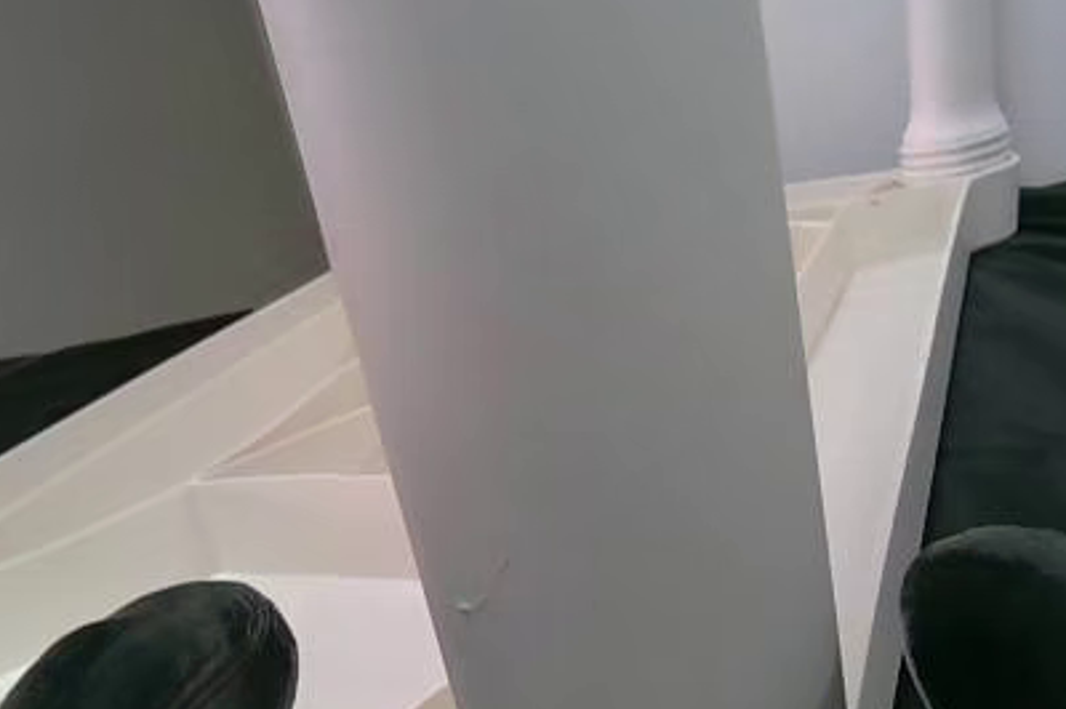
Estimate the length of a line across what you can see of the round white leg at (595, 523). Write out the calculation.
Real size ≈ 3.3 cm
Edges: (418, 558), (816, 481)
Size in the image = √((816 − 418)² + (558 − 481)²) = 405 px
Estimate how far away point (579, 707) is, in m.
0.08
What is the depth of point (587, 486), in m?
0.08
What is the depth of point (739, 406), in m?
0.08
